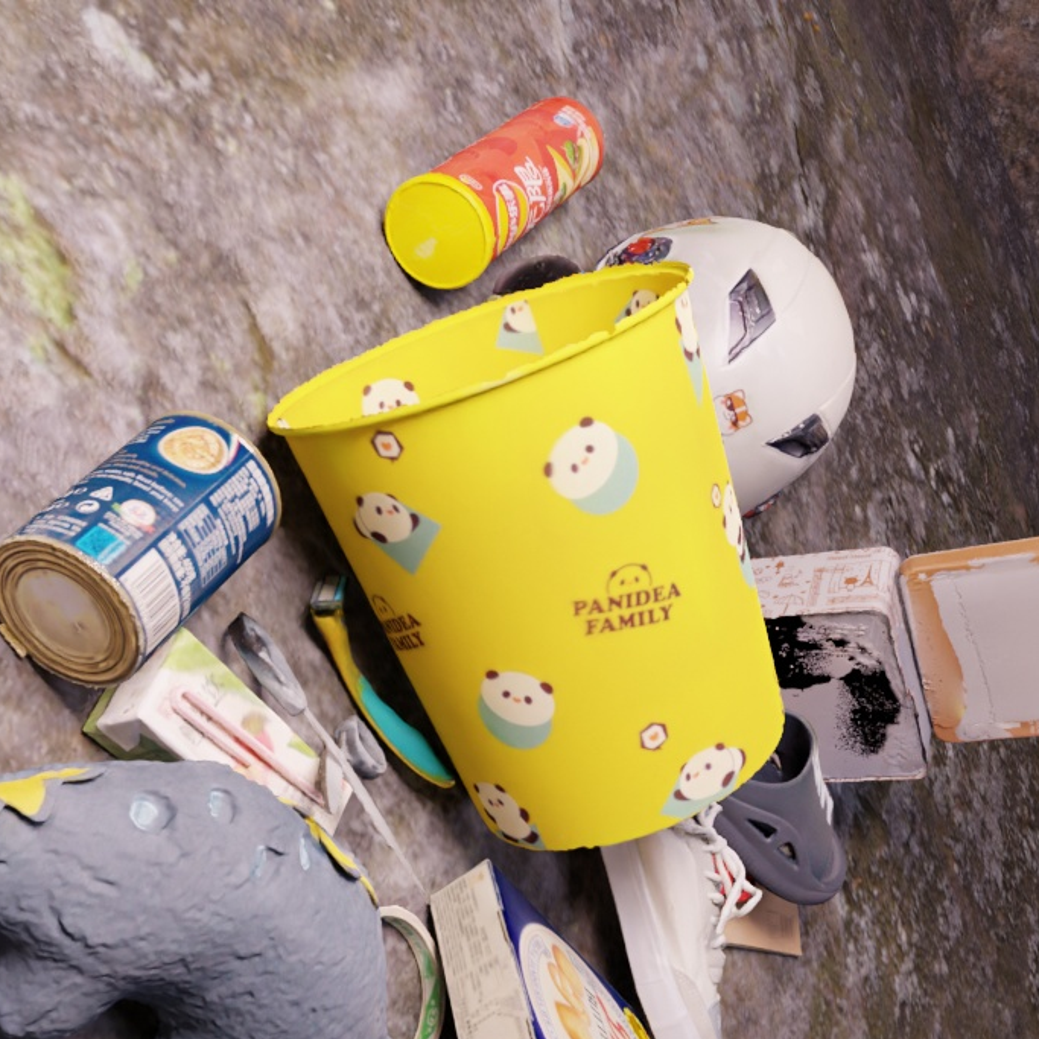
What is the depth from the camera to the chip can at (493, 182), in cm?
93.1
